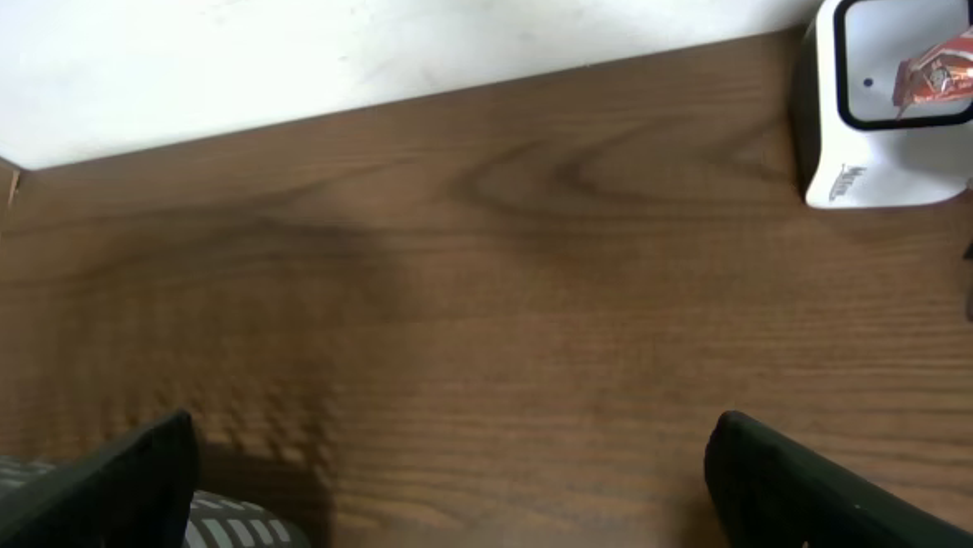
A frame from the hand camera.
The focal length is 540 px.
Lining up the fingers on the red wrapper means moving them 10.6 inches right and 1.2 inches up.
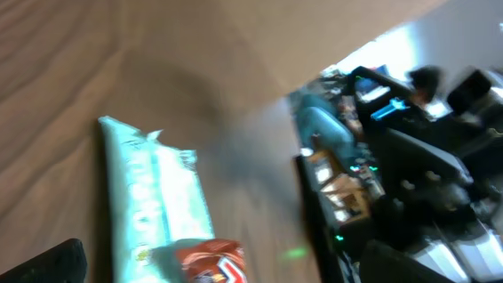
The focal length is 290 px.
Lining up the fingers on the long red bar wrapper means moving them 0.2 inches left and 2.3 inches down.
